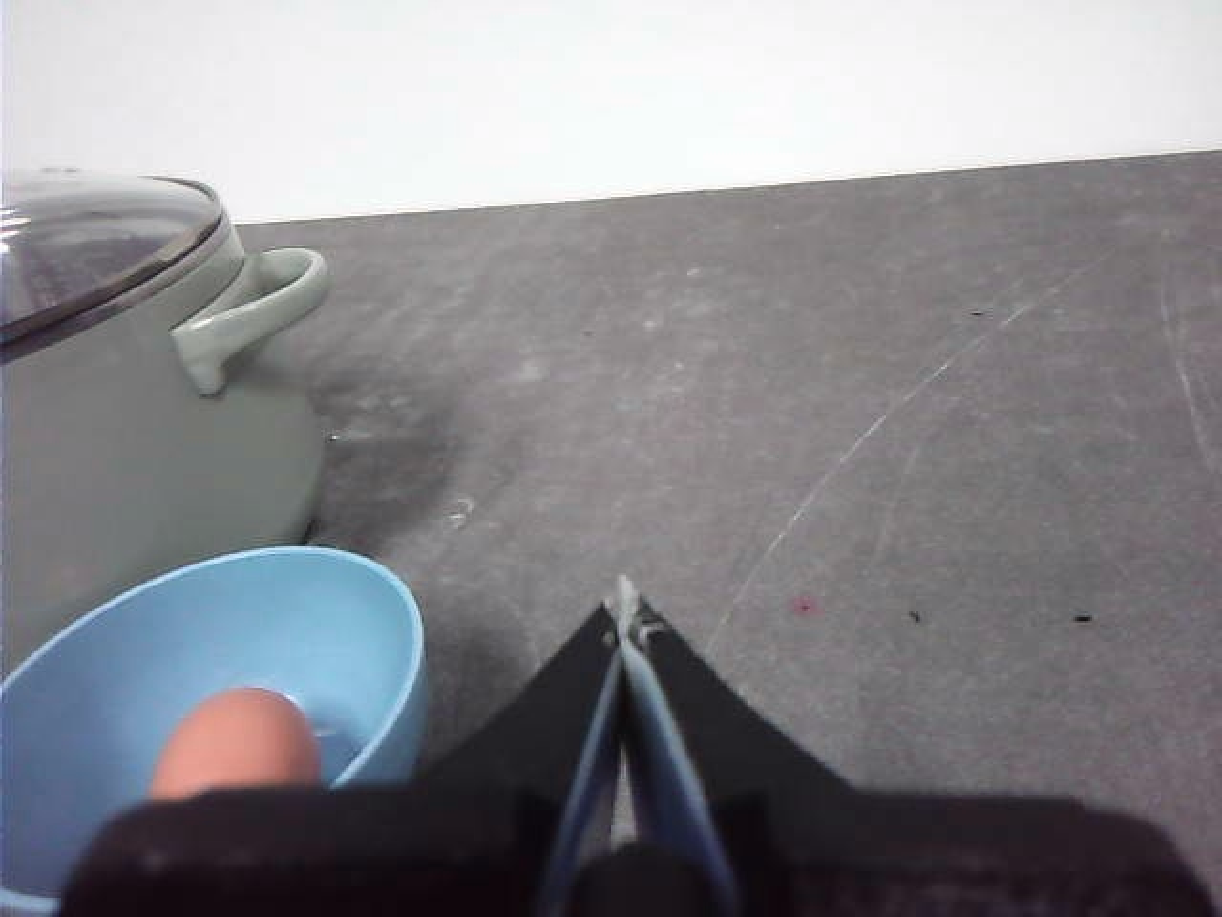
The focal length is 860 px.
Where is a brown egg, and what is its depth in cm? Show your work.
Pixel: (249, 736)
Opposite edges: (165, 747), (312, 732)
Apparent size = √((312 − 165)² + (747 − 732)²) = 148 px
Physical size ≈ 3.9 cm
Depth = focal length × physical size ÷ apparent size = 860 × 3.9 ÷ 148 = 22.7 cm
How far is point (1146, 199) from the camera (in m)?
0.592
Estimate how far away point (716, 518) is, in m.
0.358
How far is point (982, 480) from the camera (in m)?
0.355
